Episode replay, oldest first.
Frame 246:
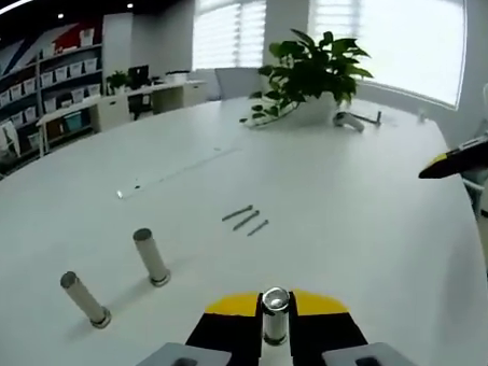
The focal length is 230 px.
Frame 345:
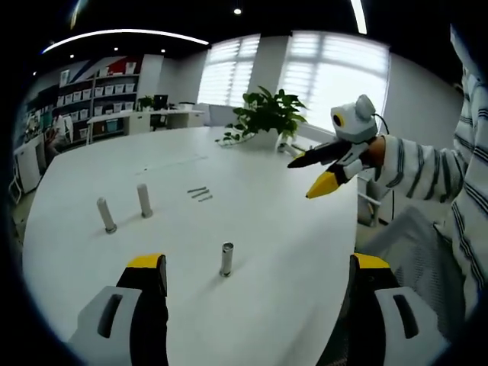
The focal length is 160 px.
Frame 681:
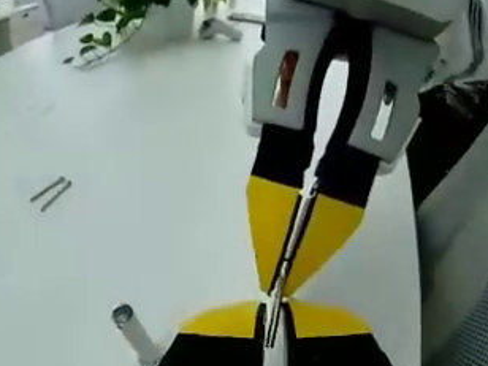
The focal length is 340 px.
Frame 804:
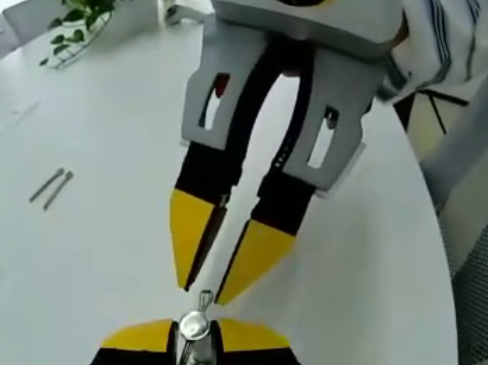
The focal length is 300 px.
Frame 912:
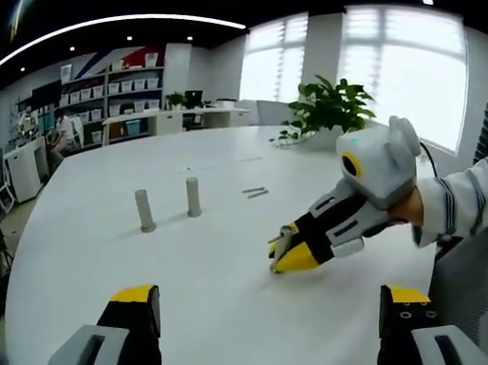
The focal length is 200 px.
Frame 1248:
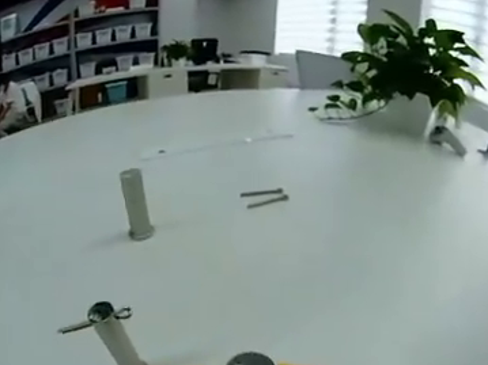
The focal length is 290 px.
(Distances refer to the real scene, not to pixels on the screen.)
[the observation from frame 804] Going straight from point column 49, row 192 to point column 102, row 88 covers 0.240 meters.
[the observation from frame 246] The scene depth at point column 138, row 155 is 0.536 meters.
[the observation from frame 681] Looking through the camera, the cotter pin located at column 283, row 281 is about 0.131 meters away.
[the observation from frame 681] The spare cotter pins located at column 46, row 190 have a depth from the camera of 0.336 meters.
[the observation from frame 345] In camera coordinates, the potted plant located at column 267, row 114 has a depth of 0.806 meters.
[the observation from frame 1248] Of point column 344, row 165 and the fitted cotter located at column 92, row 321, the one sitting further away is point column 344, row 165.
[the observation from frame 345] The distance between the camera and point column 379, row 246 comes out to 0.235 meters.
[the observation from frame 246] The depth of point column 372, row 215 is 0.310 meters.
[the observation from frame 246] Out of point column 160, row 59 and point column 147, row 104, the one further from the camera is point column 160, row 59.
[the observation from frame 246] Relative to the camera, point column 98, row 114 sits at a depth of 2.168 meters.
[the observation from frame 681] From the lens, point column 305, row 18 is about 0.130 meters away.
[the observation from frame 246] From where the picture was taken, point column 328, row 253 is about 0.251 meters away.
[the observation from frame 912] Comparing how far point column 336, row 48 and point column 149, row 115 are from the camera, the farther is point column 149, row 115.
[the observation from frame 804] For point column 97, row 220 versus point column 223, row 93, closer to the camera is point column 223, row 93.
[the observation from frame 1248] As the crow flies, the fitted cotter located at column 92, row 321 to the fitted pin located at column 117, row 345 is 0.021 meters.
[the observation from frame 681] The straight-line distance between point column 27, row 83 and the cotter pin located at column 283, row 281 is 0.741 meters.
